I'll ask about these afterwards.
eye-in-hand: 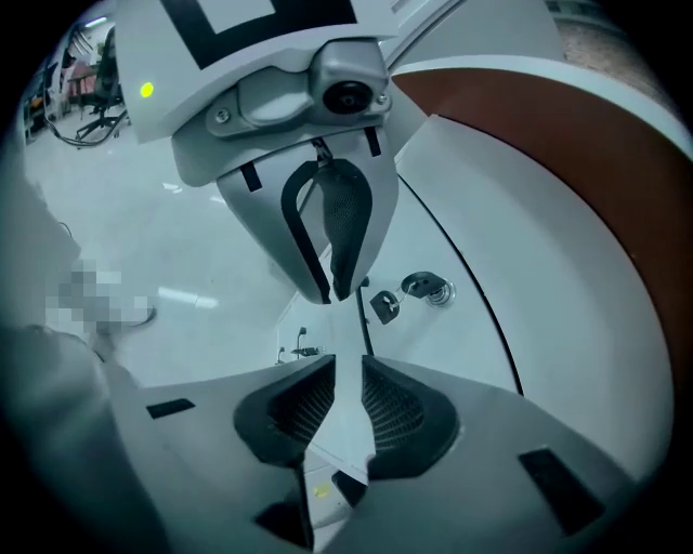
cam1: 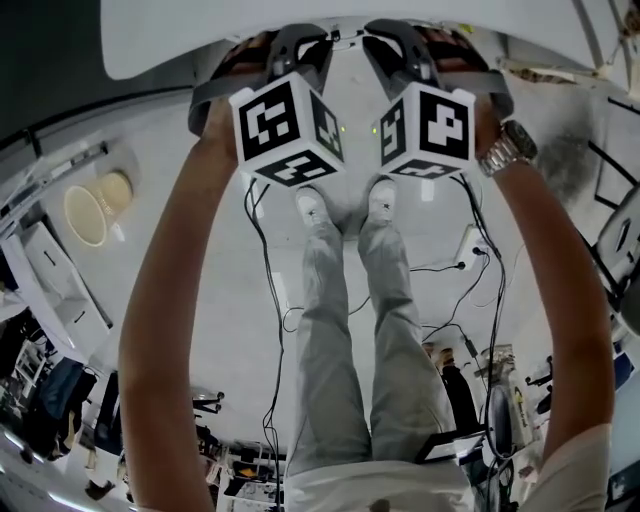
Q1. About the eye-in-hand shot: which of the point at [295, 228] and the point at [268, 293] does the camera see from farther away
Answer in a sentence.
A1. I'd go with the point at [268, 293].

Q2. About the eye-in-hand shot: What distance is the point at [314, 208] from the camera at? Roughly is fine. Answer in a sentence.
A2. The camera is 51 cm from the point at [314, 208].

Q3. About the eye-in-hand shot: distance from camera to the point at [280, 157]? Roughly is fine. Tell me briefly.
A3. Depth: 8 cm.

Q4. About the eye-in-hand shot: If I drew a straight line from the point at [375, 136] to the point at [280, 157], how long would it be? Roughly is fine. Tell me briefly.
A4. Approximately 7 cm.

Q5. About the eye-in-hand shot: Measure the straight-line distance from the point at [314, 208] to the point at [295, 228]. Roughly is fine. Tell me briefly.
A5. About 45 cm apart.

